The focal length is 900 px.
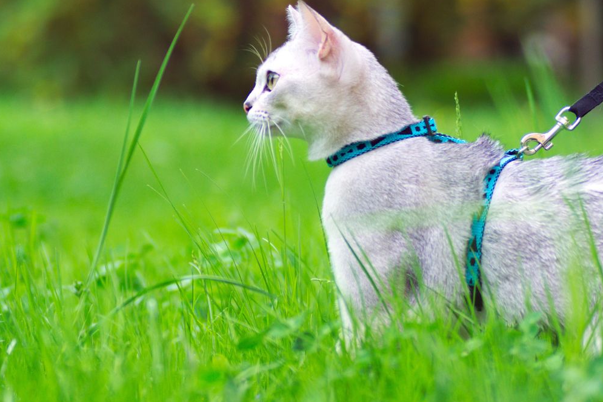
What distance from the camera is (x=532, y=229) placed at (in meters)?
2.33

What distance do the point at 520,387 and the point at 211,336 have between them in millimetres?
836

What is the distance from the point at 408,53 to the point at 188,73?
7.06 meters

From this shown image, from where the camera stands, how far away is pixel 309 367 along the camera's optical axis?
2.10 meters

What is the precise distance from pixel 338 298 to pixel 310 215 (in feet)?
6.97

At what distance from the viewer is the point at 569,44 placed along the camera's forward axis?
24.5 metres

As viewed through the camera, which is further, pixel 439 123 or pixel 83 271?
pixel 439 123

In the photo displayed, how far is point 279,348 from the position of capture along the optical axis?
224cm

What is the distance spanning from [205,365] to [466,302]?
29.6 inches

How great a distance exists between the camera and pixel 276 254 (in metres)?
2.88

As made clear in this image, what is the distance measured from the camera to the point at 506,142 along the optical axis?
149 inches

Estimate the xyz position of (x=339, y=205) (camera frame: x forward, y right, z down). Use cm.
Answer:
(250, 10, 1)

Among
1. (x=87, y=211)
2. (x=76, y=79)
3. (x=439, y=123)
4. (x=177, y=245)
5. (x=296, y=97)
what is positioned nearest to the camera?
(x=296, y=97)

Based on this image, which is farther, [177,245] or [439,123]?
[439,123]

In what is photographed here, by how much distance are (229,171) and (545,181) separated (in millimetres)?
5017

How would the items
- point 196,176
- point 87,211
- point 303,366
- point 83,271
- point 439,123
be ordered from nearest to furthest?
point 303,366
point 83,271
point 87,211
point 196,176
point 439,123

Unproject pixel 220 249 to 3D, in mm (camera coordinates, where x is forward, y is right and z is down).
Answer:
(2805, -254, 152)

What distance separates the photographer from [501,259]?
2357mm

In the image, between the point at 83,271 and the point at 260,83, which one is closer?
the point at 260,83

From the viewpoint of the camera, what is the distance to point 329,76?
8.59 feet

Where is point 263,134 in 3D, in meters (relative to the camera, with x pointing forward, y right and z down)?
(2.66, -0.11, -0.20)

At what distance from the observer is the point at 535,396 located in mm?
1858

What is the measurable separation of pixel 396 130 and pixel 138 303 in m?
0.90
